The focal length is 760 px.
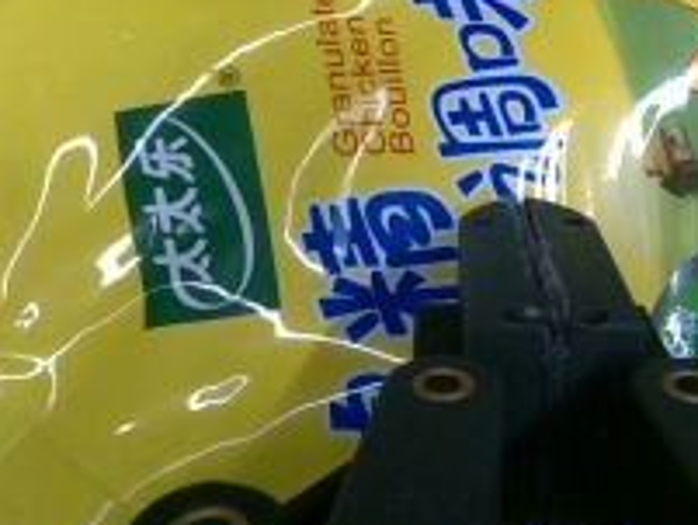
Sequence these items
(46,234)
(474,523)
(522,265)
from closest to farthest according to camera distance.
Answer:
(474,523)
(522,265)
(46,234)

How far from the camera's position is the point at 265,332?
0.364ft

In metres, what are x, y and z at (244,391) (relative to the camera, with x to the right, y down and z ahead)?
(-0.014, 0.018, 0.110)

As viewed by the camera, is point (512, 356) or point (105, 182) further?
point (105, 182)

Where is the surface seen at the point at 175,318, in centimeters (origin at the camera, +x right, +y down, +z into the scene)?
(-2.4, 0.8, 11.2)

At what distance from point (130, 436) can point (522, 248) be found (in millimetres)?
55

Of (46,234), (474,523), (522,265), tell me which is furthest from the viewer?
(46,234)

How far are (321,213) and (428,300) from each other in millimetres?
24

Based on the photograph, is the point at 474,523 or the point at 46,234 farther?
the point at 46,234

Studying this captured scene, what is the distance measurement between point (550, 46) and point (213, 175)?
5.5 cm

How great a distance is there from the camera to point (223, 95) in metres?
0.11

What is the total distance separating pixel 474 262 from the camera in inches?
3.28

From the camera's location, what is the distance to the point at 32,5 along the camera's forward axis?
123mm

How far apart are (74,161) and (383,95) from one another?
0.04 meters

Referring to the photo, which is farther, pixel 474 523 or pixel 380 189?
pixel 380 189

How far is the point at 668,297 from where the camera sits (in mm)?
106

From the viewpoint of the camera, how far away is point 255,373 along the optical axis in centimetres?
11.1

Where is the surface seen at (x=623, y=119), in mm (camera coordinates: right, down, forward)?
(42, -22, 111)

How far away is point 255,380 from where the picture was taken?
0.363 feet

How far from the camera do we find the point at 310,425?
98 millimetres

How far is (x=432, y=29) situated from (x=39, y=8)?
59 millimetres

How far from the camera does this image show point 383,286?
0.11 meters

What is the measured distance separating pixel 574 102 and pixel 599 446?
57 mm
